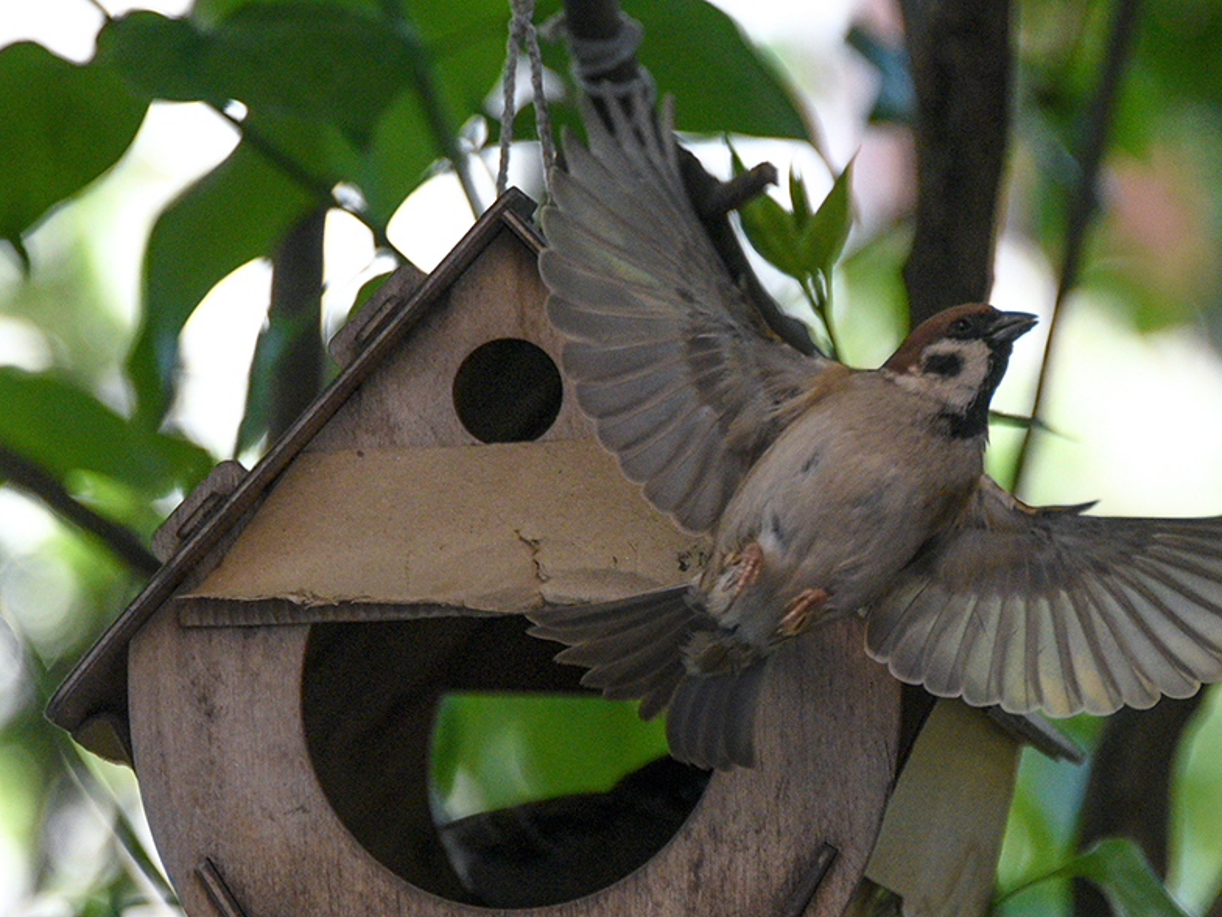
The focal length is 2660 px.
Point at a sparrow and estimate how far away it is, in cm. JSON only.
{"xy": [855, 491], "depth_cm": 60.9}
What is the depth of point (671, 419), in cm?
62.0
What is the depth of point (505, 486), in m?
0.648
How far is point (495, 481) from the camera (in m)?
0.649
